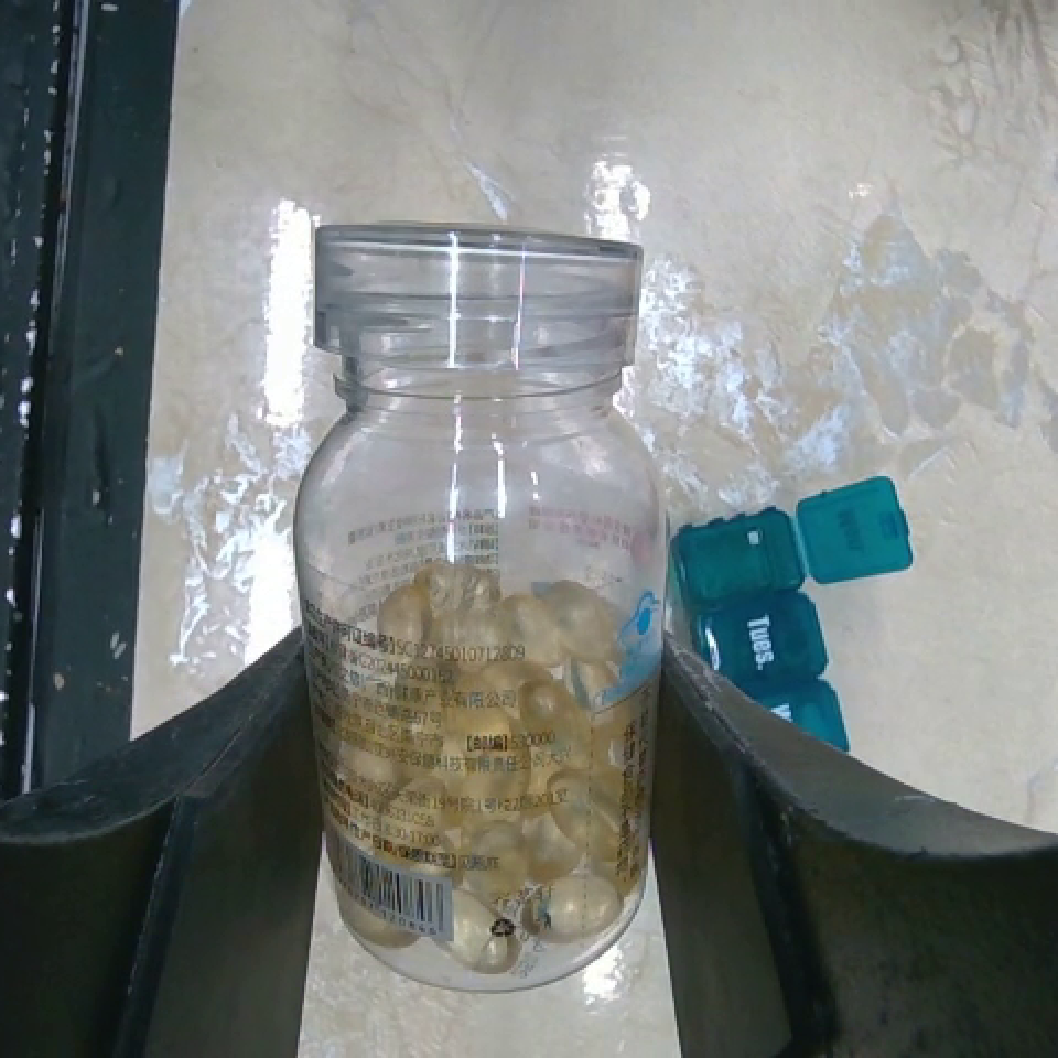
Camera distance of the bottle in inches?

4.0

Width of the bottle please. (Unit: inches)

1.8

